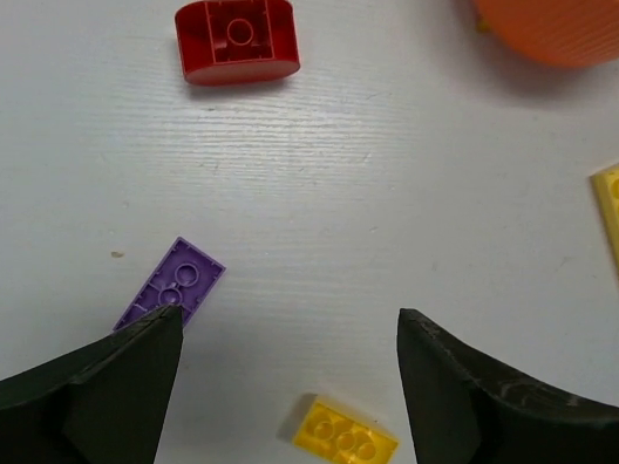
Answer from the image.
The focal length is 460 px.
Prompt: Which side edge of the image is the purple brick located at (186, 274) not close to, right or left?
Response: right

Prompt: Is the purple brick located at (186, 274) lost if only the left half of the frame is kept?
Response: no

